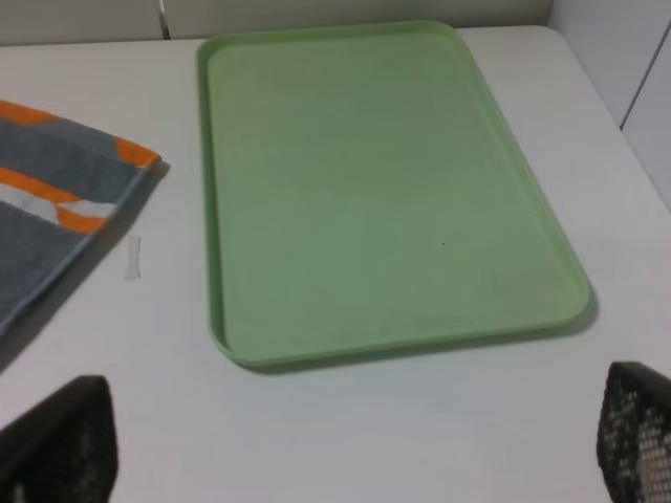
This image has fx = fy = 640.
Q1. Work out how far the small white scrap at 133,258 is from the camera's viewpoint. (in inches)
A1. 17.9 inches

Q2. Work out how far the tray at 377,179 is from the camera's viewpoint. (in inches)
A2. 19.8 inches

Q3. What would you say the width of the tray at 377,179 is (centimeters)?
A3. 25.3 centimeters

